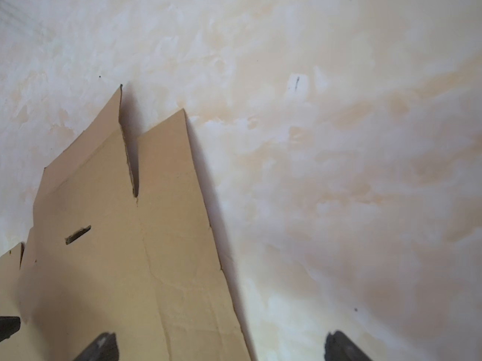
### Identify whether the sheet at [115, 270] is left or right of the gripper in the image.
left

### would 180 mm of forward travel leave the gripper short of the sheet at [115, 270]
No

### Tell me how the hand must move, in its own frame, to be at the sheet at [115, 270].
Left 78 mm, down 42 mm, forward 92 mm

